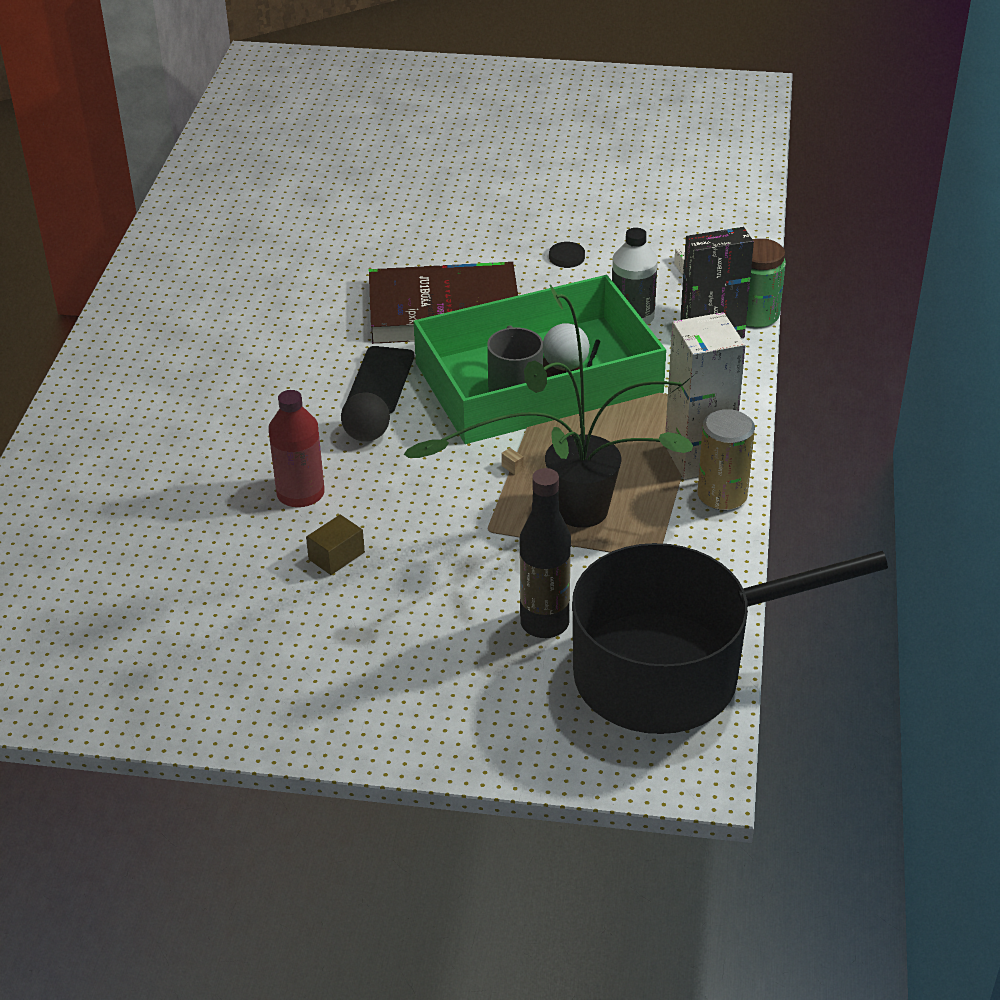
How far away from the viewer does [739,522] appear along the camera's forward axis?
230.8 centimetres

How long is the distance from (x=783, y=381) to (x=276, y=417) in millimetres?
1912

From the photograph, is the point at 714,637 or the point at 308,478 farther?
the point at 308,478

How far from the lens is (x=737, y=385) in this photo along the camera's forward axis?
228.8 cm

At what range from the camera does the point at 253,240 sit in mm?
2823

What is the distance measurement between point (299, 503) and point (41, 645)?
1.257 ft

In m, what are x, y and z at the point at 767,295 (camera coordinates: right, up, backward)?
(0.388, 0.296, -2.586)

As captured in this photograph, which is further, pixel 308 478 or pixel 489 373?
pixel 489 373

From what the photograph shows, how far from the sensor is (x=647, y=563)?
212.6cm

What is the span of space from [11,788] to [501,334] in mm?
1287

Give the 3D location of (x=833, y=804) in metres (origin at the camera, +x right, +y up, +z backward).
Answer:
(0.571, -0.521, -3.055)

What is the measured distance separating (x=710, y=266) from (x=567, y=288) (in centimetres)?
21.5

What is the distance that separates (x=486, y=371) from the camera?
2552mm

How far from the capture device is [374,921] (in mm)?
2886

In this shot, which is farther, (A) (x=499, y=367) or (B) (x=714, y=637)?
(A) (x=499, y=367)

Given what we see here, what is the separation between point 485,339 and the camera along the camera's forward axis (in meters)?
2.589

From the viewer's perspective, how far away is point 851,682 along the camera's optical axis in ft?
10.718
